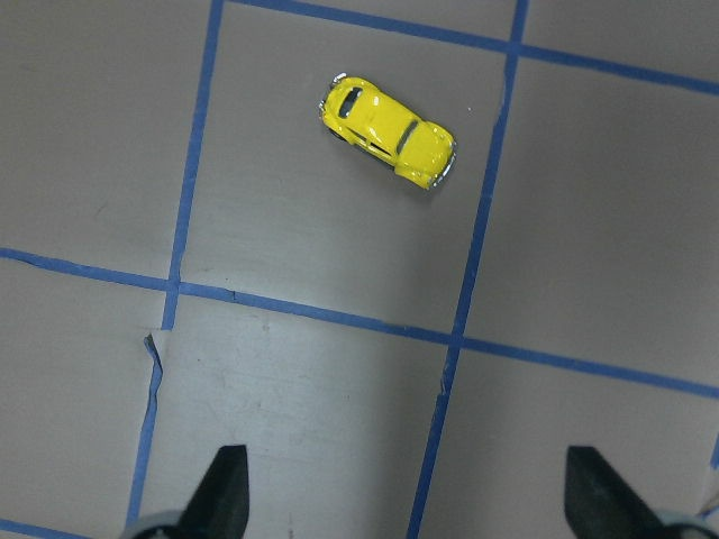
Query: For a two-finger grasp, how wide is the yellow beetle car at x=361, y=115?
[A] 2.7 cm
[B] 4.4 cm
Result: B
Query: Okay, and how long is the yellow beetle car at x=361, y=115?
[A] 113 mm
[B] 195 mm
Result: A
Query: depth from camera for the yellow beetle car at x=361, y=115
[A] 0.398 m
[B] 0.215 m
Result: A
